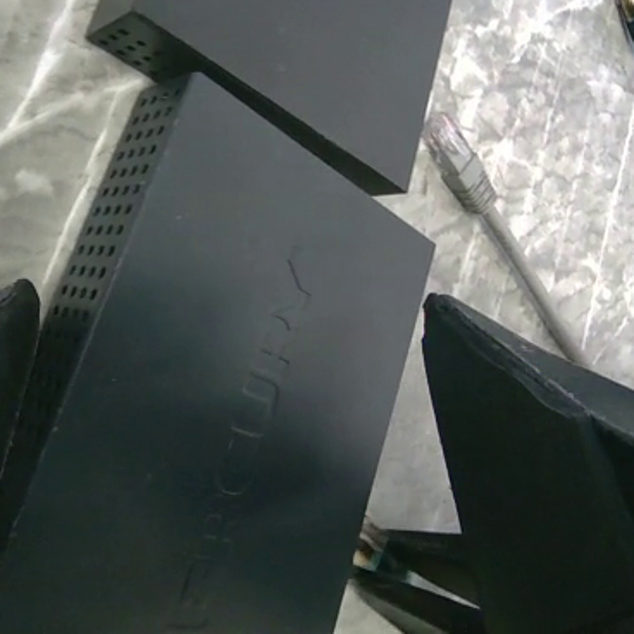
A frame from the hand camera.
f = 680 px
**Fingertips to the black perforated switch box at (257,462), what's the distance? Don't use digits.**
Four centimetres.

